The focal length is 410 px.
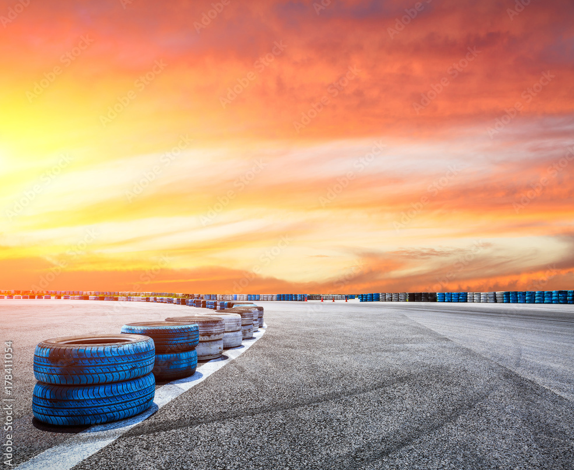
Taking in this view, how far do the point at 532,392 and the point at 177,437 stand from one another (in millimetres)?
5348

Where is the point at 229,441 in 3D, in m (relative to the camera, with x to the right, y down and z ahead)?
(-0.58, 2.09, 4.09)

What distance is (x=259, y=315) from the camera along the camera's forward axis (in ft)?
51.9

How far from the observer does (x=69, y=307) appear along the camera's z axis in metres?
35.3

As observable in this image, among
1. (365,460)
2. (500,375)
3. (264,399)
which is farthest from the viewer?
(500,375)

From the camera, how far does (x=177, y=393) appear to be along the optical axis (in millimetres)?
5929

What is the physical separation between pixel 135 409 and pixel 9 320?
2034 centimetres

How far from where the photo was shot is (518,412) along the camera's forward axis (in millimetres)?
5233

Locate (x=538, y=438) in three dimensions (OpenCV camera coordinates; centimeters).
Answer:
(268, 219, 434)

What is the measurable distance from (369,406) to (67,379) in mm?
3729

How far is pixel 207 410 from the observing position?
5.09 metres

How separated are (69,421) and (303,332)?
10.6 meters

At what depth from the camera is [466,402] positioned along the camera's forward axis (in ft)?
18.4

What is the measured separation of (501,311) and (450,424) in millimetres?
28573

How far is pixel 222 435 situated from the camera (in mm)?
4266

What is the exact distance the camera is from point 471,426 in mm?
4674

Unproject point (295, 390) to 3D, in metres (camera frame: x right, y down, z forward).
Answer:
(0.13, 2.35, 6.12)

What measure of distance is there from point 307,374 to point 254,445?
3351 millimetres

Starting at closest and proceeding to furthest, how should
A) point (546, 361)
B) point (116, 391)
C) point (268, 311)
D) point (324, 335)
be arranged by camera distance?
point (116, 391)
point (546, 361)
point (324, 335)
point (268, 311)

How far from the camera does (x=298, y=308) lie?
34.4m

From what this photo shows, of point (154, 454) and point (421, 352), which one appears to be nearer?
point (154, 454)

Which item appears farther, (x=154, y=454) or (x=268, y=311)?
(x=268, y=311)

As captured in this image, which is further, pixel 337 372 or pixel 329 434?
pixel 337 372
